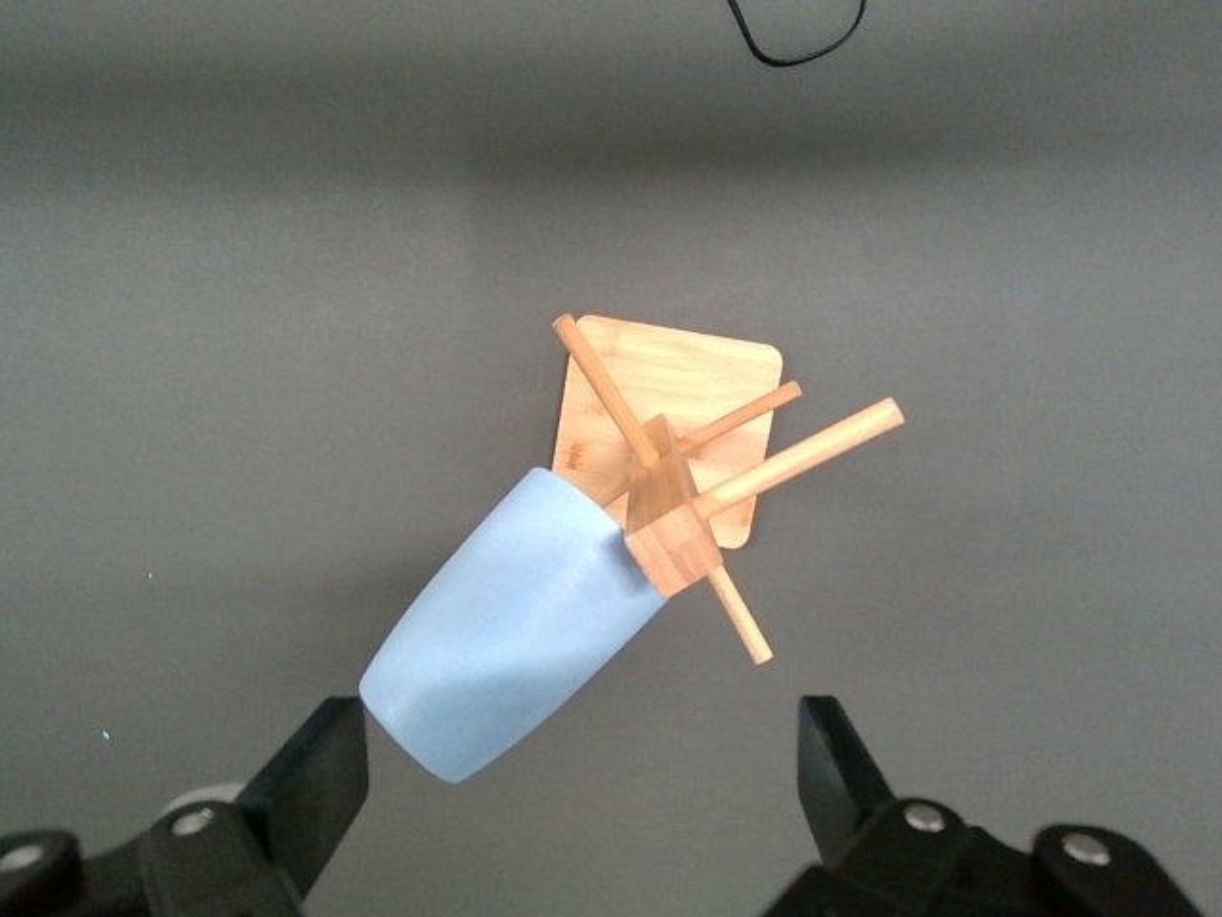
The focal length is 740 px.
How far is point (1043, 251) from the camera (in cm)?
55.4
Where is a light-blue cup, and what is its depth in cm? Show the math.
Position in the image: (541, 597)
Edge pixels: (395, 739), (614, 520)
Apparent size = sqrt((614 - 395)**2 + (739 - 520)**2) = 310 px
Actual size ~ 10.8 cm
Distance from the camera = focal length * actual size / apparent size = 740 * 10.8 / 310 = 25.8 cm
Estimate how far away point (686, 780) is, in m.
0.621
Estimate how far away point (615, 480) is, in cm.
58.3
